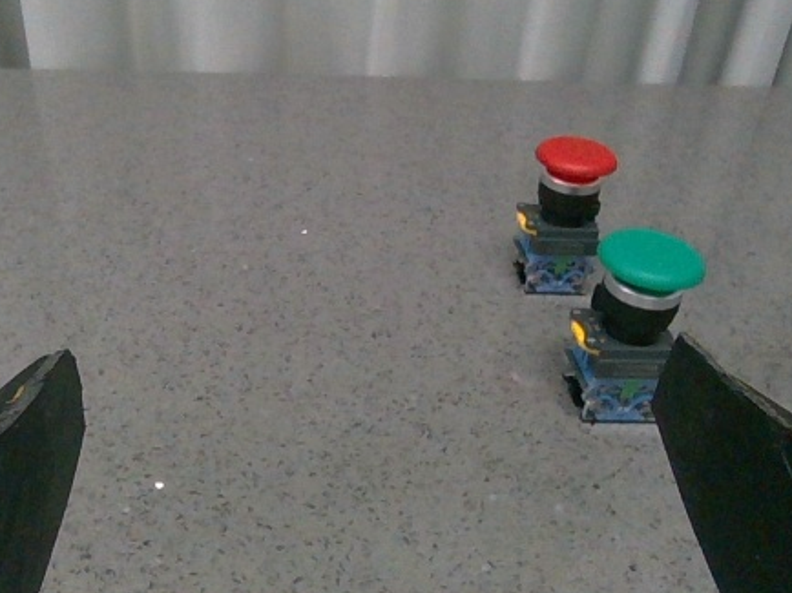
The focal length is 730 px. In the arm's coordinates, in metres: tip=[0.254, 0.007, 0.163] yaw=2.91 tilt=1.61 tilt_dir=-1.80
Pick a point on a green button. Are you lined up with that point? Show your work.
Green button: pixel (650, 260)
Where the gripper would land if it went straight down: below the picture
Gap right in the picture ≈ 0.129 m
Gap up in the picture ≈ 0.155 m
Picture right, in the arm's axes = (cos(yaw), sin(yaw)) = (cos(2.91), sin(2.91)) = (-0.973, 0.230)
Picture up, in the arm's axes = (-sin(yaw), cos(yaw)) = (-0.230, -0.973)
Move = gap right × picture right + gap up × picture up = 0.129 × (-0.973, 0.230) + 0.155 × (-0.230, -0.973) = (-0.161, -0.121) m
Target = tip + move = (0.254, 0.007) + (-0.161, -0.121) = (0.093, -0.114) m
Distance to move = √((-0.161)² + (-0.121)²) = 0.201 m
Lined up (within 0.02 m)? 0.201 ≥ 0.02, so no
